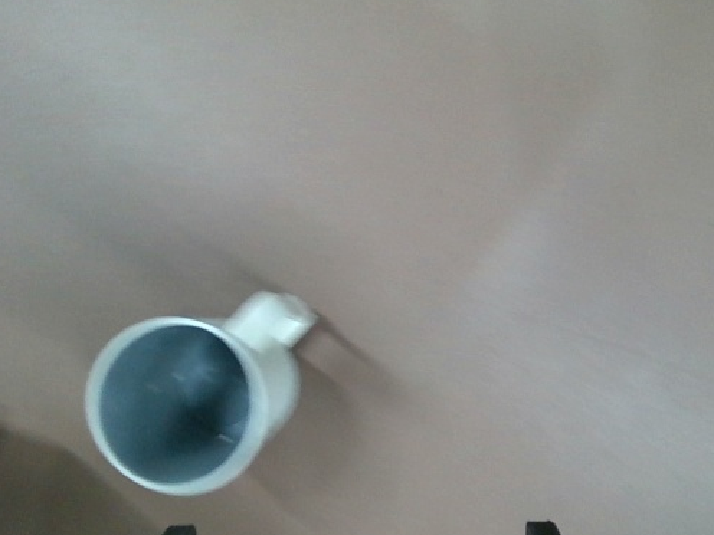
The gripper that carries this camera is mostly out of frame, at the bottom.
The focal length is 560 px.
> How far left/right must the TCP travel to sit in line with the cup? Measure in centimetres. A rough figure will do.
left 12 cm
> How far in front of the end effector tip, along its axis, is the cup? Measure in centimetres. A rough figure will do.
roughly 17 cm
